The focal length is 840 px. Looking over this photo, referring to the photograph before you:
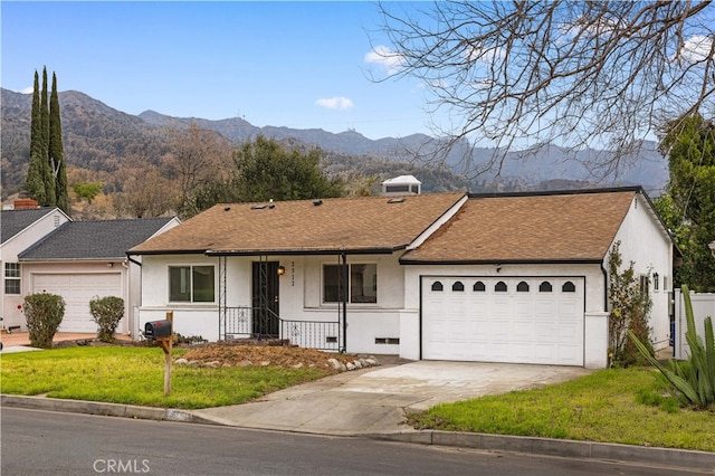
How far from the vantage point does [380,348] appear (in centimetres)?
2195

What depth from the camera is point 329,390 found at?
15.3m

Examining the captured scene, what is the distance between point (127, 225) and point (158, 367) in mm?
15789

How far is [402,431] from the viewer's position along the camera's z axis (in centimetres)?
1179

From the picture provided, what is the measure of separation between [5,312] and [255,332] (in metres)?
11.7

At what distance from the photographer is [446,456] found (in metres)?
10.6

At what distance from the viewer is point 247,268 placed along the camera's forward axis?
960 inches

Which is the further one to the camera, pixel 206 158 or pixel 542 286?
pixel 206 158

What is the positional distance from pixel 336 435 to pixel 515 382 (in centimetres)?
530

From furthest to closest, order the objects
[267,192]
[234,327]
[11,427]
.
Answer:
[267,192] > [234,327] > [11,427]

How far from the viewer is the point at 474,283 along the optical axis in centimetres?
2012

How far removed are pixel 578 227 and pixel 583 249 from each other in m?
1.88

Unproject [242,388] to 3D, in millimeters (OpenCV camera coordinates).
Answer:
(-2088, 2739, 15273)

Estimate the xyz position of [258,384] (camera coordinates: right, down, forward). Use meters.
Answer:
(-1.85, 2.75, 15.66)

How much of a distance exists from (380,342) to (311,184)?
76.9 feet

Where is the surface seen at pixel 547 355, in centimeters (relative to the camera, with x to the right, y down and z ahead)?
(437, 270, 1922)

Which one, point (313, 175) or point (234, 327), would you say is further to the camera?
point (313, 175)

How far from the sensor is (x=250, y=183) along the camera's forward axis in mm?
45031

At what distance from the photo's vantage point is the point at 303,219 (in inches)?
1022

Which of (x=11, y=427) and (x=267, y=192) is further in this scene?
(x=267, y=192)

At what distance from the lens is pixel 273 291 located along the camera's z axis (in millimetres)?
24078

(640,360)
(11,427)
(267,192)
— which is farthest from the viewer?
(267,192)

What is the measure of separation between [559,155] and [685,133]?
9.95 meters
